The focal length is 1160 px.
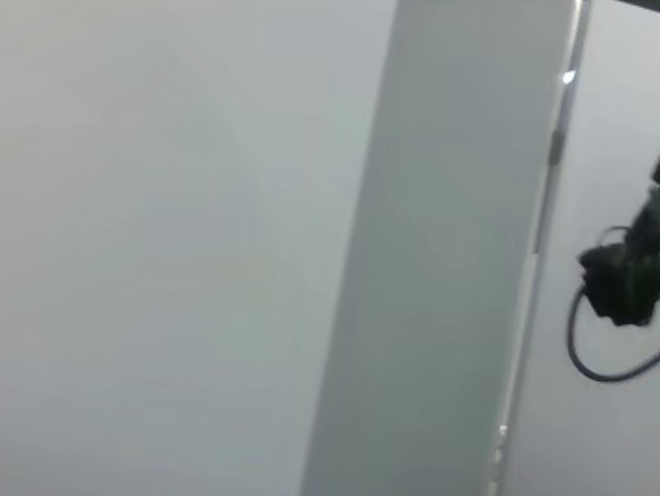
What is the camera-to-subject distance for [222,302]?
2.905 feet

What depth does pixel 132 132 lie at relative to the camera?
90.0 centimetres

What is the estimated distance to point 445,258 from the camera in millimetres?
1455

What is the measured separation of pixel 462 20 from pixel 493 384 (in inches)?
18.80

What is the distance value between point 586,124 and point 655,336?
0.28 metres

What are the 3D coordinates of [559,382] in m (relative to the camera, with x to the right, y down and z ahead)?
(0.275, 0.162, 1.410)

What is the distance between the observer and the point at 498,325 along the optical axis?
1.43 m

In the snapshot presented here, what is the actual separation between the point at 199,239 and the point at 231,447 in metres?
0.16

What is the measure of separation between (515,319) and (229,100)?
24.96 inches

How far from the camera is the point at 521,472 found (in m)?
1.38

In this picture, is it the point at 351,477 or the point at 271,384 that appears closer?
the point at 271,384

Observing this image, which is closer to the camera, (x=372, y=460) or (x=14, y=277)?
(x=14, y=277)

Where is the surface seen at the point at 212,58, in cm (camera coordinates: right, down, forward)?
(-9.2, -14.8, 91.7)

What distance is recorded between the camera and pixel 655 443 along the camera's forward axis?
1.39 m

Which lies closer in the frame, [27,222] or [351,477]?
[27,222]

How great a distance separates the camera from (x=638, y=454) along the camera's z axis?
4.550ft

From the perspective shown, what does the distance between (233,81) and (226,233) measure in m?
0.12

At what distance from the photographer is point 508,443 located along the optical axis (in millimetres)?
1392

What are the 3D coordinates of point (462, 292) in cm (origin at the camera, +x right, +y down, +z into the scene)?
(16.3, 5.6, 144.3)

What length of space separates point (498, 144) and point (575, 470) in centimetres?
41.6

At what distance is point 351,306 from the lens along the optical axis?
144.2 centimetres
